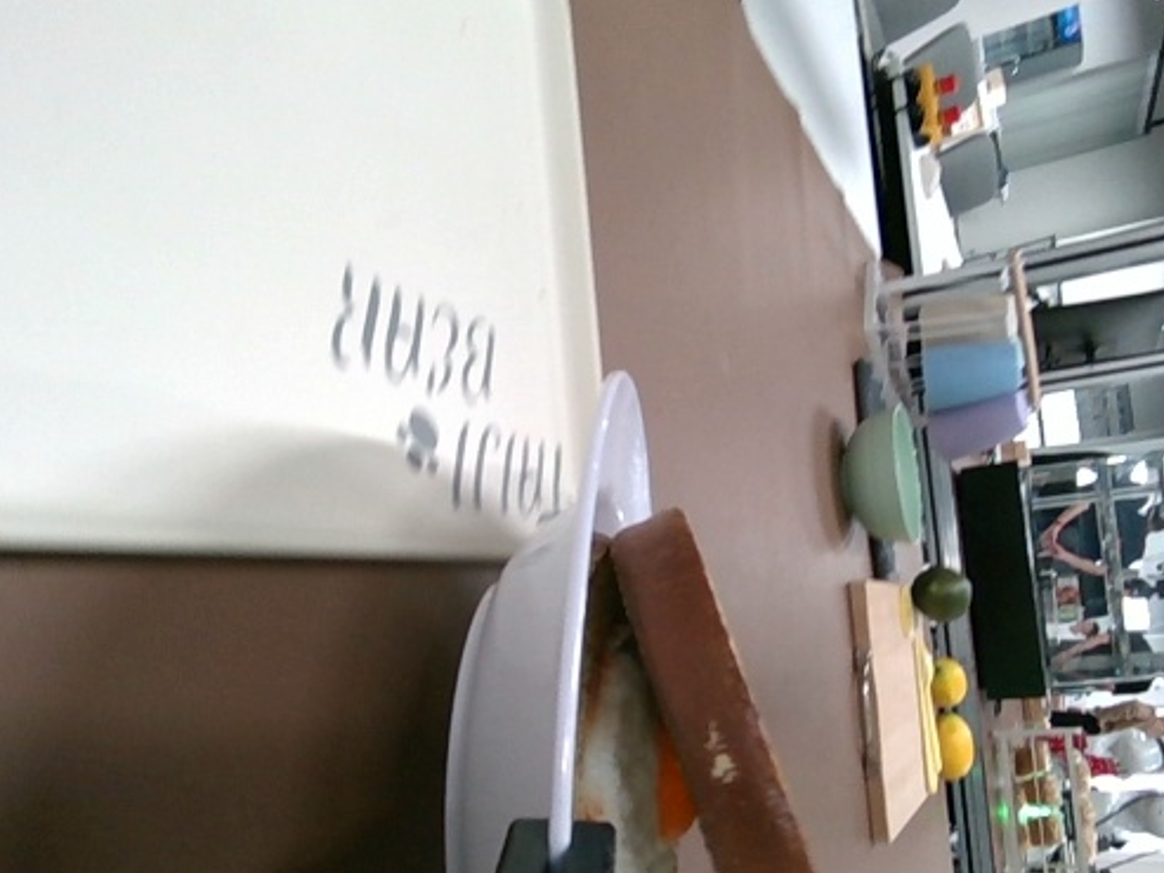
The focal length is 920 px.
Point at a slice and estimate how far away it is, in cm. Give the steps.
Position in the image: (685, 645)
Opposite edges: (677, 745), (757, 717)
Size in pixels = sqrt((757 - 677)^2 + (745 - 717)^2) = 85 px
Actual size: about 1.6 cm
Depth = focal length * actual size / size in pixels = 920 * 1.6 / 85 = 17.3 cm
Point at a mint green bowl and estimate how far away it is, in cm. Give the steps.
Position in the image: (879, 465)
Opposite edges: (874, 413), (885, 538)
Size in pixels = sqrt((885 - 874)^2 + (538 - 413)^2) = 125 px
Actual size: about 11.6 cm
Depth = focal length * actual size / size in pixels = 920 * 11.6 / 125 = 85.4 cm
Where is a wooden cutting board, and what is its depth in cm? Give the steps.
Position in the image: (879, 621)
Opposite edges: (880, 582), (900, 831)
Size in pixels = sqrt((900 - 880)^2 + (831 - 582)^2) = 250 px
Actual size: about 23.6 cm
Depth = focal length * actual size / size in pixels = 920 * 23.6 / 250 = 86.8 cm
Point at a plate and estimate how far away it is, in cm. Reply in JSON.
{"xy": [511, 751], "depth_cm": 16.7}
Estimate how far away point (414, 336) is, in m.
0.28
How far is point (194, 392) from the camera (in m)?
0.21
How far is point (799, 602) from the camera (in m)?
0.67
